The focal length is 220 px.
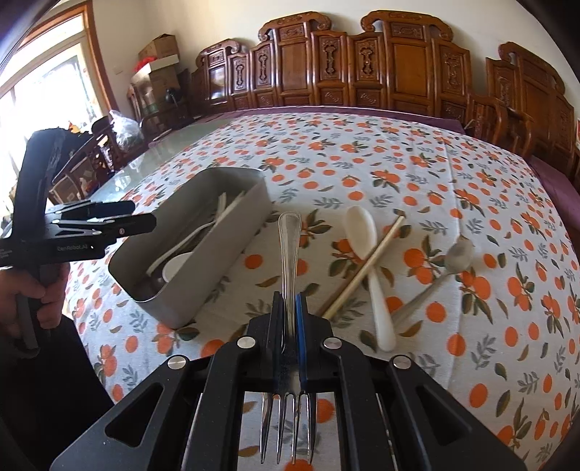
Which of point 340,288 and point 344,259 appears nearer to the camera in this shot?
point 340,288

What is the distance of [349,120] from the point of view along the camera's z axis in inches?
21.08

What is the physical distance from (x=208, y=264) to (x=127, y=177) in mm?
650

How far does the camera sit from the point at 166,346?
0.596 ft

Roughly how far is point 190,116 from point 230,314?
209.8cm

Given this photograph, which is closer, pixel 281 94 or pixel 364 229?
pixel 364 229

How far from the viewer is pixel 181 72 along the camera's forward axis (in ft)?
4.82

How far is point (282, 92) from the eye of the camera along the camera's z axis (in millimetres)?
1232

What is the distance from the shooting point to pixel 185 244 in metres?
0.27

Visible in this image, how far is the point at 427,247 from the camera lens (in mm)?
211

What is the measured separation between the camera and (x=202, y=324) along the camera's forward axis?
0.20 metres

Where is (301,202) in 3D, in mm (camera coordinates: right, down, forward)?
(17, -57, 299)

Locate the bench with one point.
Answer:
(484, 119)

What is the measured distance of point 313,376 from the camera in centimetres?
6.8

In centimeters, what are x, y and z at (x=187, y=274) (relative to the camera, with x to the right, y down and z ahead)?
(-9.0, 2.7, 18.3)

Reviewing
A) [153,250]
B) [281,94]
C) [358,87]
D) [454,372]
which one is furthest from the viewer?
[281,94]

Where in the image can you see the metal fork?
(288, 261)

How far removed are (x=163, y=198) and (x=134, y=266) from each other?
20.7cm

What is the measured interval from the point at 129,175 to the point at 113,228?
0.65m
